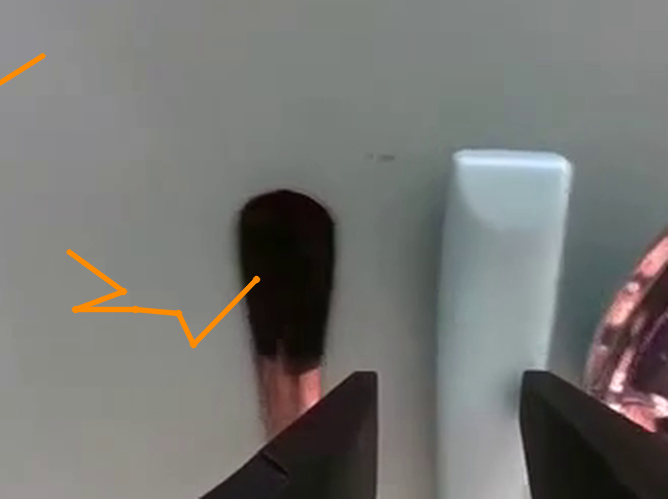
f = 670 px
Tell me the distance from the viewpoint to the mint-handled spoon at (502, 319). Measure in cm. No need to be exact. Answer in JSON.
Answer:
{"value_cm": 11}
